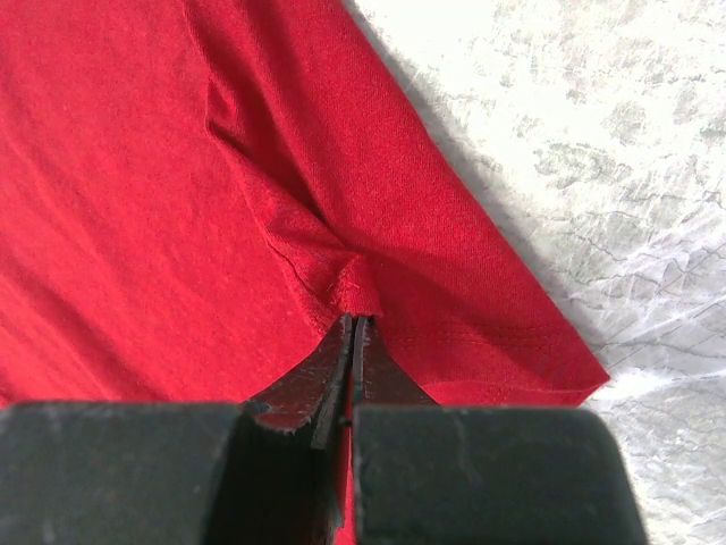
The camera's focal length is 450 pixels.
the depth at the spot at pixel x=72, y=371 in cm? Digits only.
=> 34.2
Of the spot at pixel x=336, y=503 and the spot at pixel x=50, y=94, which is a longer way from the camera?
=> spot at pixel x=50, y=94
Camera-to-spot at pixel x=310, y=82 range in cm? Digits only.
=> 16.0
